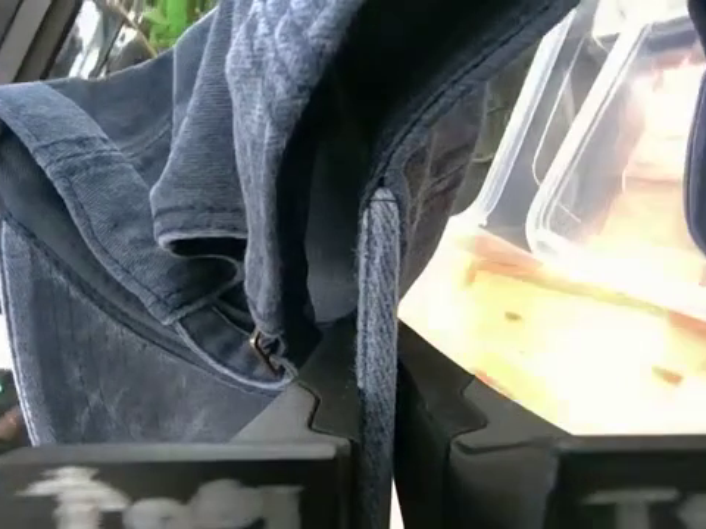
The camera is separated from point 371,204 by 0.070 meters.
Between point 514,388 and point 108,468, the distance is 0.440 meters.
Point 574,30 lies at roughly 0.347 meters from the camera.
